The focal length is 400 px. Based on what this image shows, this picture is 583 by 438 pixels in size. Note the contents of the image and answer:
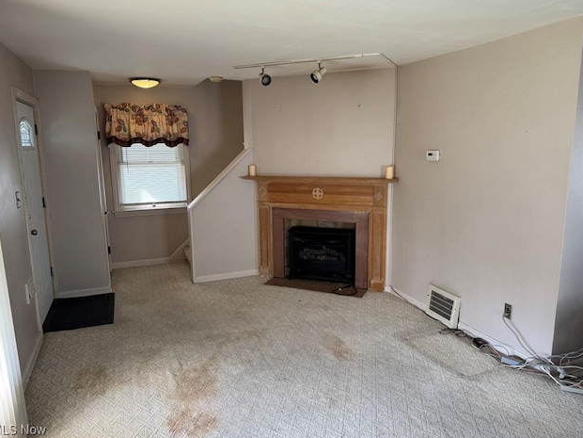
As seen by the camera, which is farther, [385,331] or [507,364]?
[385,331]

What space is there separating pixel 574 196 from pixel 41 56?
4065mm

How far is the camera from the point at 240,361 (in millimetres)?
2930

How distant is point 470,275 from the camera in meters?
3.25

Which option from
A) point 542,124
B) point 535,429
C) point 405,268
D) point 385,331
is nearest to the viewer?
point 535,429

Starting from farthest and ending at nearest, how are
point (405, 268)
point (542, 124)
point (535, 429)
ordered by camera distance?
point (405, 268)
point (542, 124)
point (535, 429)

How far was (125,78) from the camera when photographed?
438 centimetres

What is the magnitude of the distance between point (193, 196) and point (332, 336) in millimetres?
3011

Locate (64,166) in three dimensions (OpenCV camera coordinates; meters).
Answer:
(-2.30, -0.53, 4.02)

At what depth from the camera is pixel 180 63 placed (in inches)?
142

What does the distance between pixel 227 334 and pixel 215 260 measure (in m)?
1.47

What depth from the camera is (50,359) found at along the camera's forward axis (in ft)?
9.76

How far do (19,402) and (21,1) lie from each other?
81.6 inches

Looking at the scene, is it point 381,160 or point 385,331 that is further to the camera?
point 381,160

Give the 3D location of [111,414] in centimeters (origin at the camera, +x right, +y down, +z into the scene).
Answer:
(-106, 115, 235)

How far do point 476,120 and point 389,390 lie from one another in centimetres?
207

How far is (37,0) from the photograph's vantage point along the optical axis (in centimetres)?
199

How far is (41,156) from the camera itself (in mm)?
3885

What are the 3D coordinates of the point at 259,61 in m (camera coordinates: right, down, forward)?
(-0.29, -1.41, 3.56)

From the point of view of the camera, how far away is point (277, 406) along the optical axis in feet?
7.93

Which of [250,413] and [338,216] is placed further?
[338,216]

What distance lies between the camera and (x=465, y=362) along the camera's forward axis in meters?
2.88

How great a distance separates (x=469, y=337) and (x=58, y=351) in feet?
10.6
